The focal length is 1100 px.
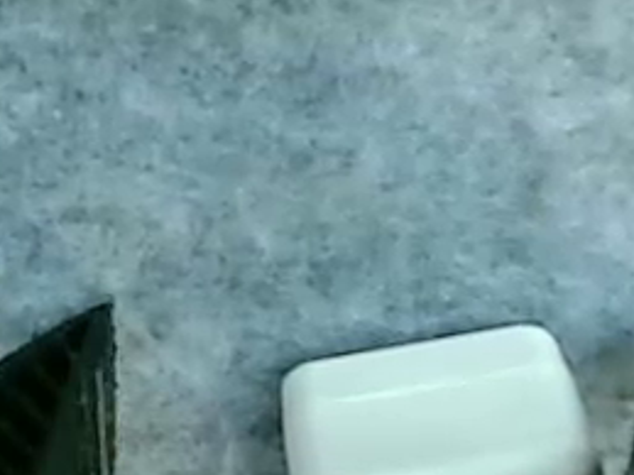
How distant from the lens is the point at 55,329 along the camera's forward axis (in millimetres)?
113

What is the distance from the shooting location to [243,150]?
0.11 metres

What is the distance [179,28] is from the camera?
0.10 metres

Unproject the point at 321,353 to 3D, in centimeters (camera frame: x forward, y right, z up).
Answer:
(12.4, 0.0, -1.3)

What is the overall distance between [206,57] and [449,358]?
0.04 m

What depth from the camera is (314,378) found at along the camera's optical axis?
0.12 metres

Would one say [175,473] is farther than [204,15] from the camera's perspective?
Yes

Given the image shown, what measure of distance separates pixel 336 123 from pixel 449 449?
0.109ft

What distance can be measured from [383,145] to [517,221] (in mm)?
17

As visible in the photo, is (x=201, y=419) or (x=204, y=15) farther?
(x=201, y=419)

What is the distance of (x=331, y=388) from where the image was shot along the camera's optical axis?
0.385 feet

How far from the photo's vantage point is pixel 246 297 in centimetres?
11.9

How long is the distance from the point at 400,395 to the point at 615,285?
0.086ft

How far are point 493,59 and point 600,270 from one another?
0.090ft

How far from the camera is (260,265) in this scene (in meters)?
0.12

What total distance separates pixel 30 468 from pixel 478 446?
0.04 m

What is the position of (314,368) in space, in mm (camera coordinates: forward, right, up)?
(120, 0, -14)

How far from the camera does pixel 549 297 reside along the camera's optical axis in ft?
0.40

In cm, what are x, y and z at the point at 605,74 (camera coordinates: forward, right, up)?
(10.9, 2.7, 1.6)

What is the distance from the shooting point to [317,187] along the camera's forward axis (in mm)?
112
